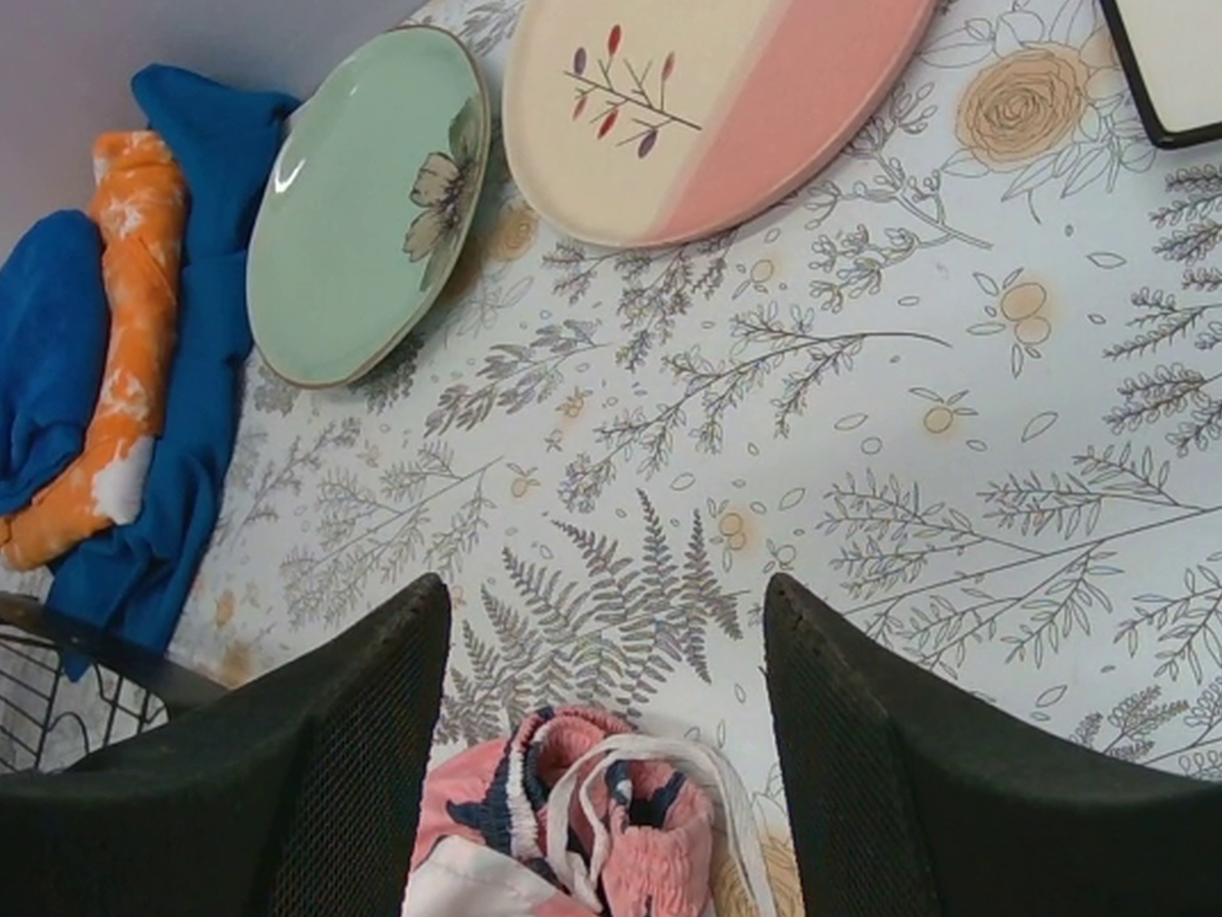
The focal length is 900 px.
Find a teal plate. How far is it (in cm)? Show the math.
Location: (375, 183)
Edges: (308, 386), (427, 29)
Size in pixels = √((427 - 308)² + (386 - 29)²) = 376 px
Real size ≈ 19.5 cm
Depth = focal length × real size / size in pixels = 900 × 19.5 / 376 = 46.7 cm
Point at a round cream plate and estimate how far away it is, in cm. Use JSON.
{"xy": [698, 60], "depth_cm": 35.6}
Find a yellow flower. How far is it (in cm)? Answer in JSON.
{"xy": [1024, 106], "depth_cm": 27.7}
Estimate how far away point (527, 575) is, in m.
0.369
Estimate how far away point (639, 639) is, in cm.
32.8
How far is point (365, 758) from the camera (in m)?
0.100
